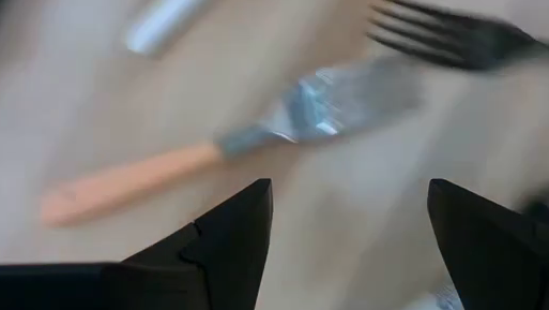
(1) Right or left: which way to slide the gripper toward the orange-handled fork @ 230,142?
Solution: left
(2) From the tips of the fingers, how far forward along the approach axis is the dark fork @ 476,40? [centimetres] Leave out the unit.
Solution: 4.3
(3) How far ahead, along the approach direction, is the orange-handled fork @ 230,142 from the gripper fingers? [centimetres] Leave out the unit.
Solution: 4.9
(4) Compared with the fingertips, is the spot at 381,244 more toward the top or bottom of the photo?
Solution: bottom
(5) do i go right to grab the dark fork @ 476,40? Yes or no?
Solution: yes
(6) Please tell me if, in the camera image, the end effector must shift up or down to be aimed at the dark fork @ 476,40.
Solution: up
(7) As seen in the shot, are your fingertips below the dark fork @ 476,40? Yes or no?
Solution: yes
